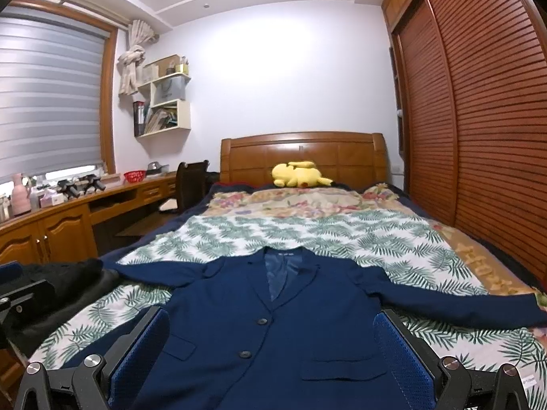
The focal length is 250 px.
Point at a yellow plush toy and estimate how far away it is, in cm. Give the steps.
Pixel: (301, 174)
Endpoints: (272, 175), (321, 173)
Size in the image = √((321 − 272)² + (175 − 173)²) = 49 px
Physical size ≈ 37.9 cm
Distance from the camera = focal length × physical size ÷ size in the image = 250 × 37.9 ÷ 49 = 193.4 cm
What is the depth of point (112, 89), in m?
1.56
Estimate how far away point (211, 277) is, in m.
0.64
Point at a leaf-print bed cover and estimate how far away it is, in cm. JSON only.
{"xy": [450, 253], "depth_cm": 58.2}
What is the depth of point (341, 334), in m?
0.39
